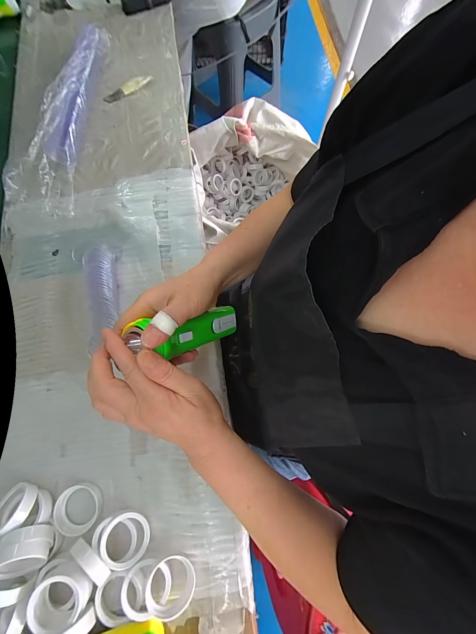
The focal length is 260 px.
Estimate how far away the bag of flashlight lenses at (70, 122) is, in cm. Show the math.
Edge pixels: (87, 25), (45, 196)
Real size: about 28.3 cm
Size in the image = sqrt((87 - 45)^2 + (196 - 25)^2) = 176 px
Depth = focal length * real size / size in the image = 260 * 28.3 / 176 = 41.8 cm
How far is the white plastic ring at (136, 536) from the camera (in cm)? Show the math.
Edge pixels: (123, 512), (123, 571)
Real size: about 6.8 cm
Size in the image = 571 - 512 = 59 px
Depth = focal length * real size / size in the image = 260 * 6.8 / 59 = 30.0 cm
